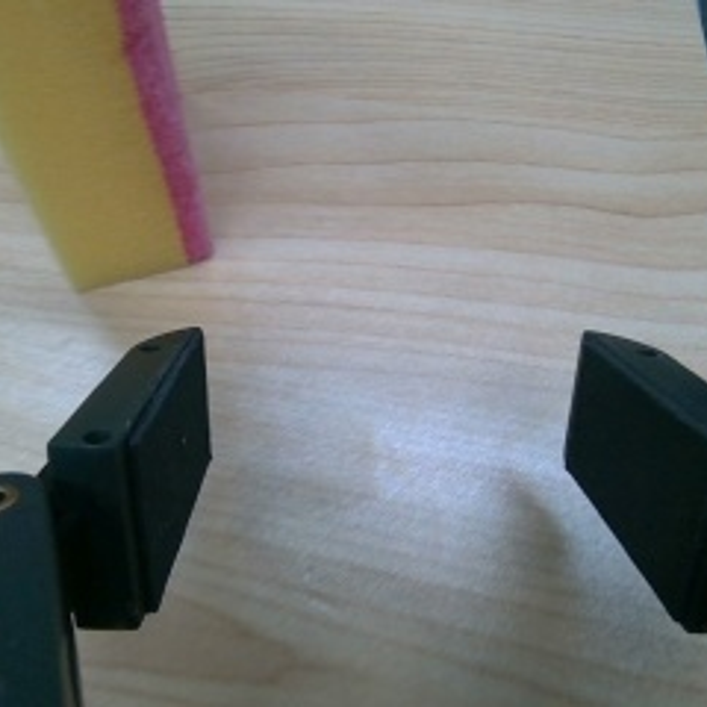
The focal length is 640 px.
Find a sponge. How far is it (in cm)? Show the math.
Position in the image: (75, 134)
Edges: (2, 146), (181, 107)
Size in pixels = √((181 − 2)² + (146 − 107)²) = 183 px
Real size ≈ 3.0 cm
Depth = focal length × real size ÷ size in pixels = 640 × 3.0 ÷ 183 = 10.5 cm
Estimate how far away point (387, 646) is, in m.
0.10
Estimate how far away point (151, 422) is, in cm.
7.3
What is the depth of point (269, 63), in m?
0.18
